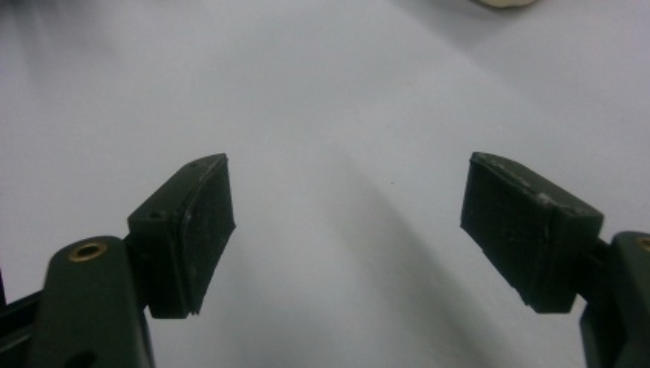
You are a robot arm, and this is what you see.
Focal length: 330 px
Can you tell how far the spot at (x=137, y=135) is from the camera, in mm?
198 millimeters, roughly.
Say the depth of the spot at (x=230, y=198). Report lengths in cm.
That's 10.4 centimeters.
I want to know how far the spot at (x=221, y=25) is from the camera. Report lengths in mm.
It's roughly 231 millimeters from the lens.
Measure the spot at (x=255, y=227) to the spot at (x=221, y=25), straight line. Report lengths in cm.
15.6 centimeters or so.
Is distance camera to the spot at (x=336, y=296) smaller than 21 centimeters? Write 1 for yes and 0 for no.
1
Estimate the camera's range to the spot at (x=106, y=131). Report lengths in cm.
Around 20.5 centimeters.
